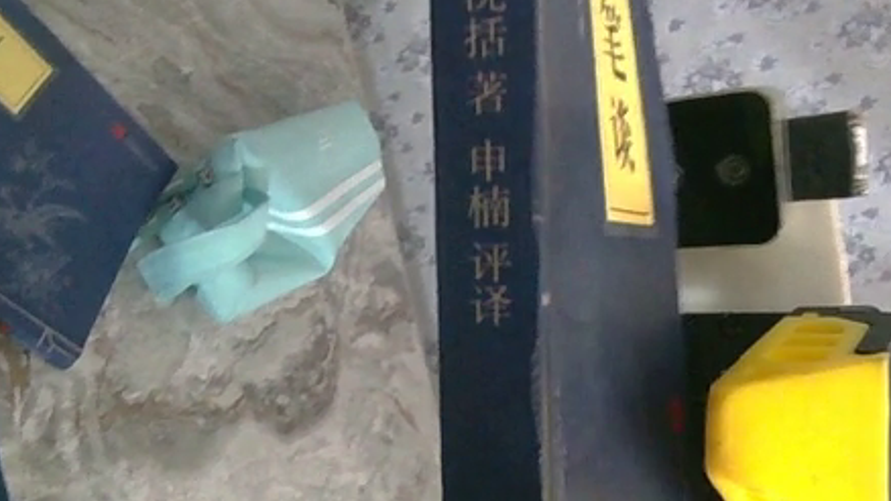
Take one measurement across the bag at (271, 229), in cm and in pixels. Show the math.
Physical size: about 9.2 cm
Edge pixels: (228, 142), (300, 286)
Size in the image = sqrt((300 - 228)^2 + (286 - 142)^2) = 161 px
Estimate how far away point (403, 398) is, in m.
0.650
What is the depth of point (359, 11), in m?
0.805
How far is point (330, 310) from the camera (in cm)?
58.0
